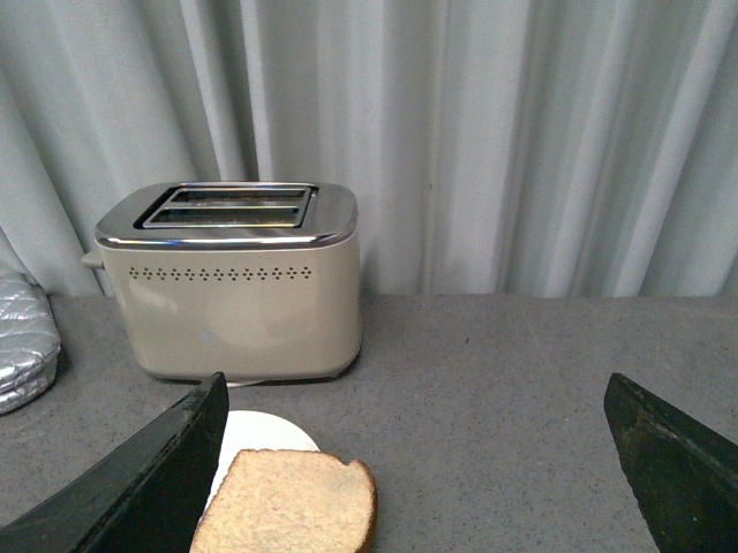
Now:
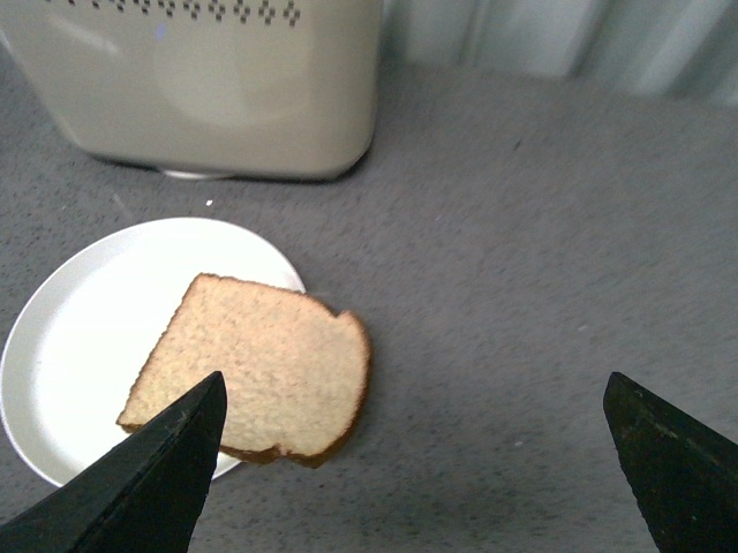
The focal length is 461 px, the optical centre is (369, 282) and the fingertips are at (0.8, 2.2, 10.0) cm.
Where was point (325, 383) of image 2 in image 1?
[343, 513]
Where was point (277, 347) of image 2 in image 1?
[304, 493]
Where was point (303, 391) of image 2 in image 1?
[327, 521]
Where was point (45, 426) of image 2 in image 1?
out of view
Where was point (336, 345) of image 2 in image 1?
[348, 485]
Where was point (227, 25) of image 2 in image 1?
[255, 283]
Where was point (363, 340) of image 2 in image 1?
[369, 478]
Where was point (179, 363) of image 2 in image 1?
[228, 516]
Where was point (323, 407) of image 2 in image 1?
[343, 531]
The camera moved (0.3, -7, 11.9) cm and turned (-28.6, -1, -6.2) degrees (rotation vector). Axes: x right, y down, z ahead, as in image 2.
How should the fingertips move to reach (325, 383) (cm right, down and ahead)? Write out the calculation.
In image 1: (343, 513)
Lens distortion: small
With the camera's turn undone = (343, 513) rotated by (28.6, 1, 6.2) degrees = (343, 263)
Parallax in y = 263 - 383 = -120 px
Pixels from centre = 263 - 282 = -19 px
Depth = (focal length * move down - pixels from centre * move ahead) / parallax = (461 * (-7) - (-19) * 11.9) / (-120) = (-3227 - (-226.1)) / (-120) = -3000.9 / (-120) = 25.0 cm
Right of the camera = (x - centre x) * depth / focal length = (325 - 369) * 25.0 / 461 = -2.4 cm
Down from the camera = (y - centre y) * depth / focal length = (383 - 282) * 25.0 / 461 = 5.5 cm
From the fingertips = (right, down, depth) - fingertips = (-2.4, 5.5, 25.0) - (0.8, 2.2, 10.0) = (-3.2, 3.3, 15.0) cm
Is that point where the fingertips would close? no
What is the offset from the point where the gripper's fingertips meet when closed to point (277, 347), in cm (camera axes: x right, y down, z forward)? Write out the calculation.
In image 1: (304, 493)
Lens distortion: small
With the camera's turn undone = (304, 493) rotated by (28.6, 1, 6.2) degrees = (309, 243)
Parallax in y = 243 - 347 = -104 px
Pixels from centre = 243 - 282 = -39 px
Depth = (focal length * move down - pixels from centre * move ahead) / parallax = (461 * (-7) - (-39) * 11.9) / (-104) = (-3227 - (-464.1)) / (-104) = -2762.9 / (-104) = 26.6 cm
Right of the camera = (x - centre x) * depth / focal length = (277 - 369) * 26.6 / 461 = -5.3 cm
Down from the camera = (y - centre y) * depth / focal length = (347 - 282) * 26.6 / 461 = 3.8 cm
From the fingertips = (right, down, depth) - fingertips = (-5.3, 3.8, 26.6) - (0.8, 2.2, 10.0) = (-6.1, 1.6, 16.6) cm
Is that point where the fingertips would close? no
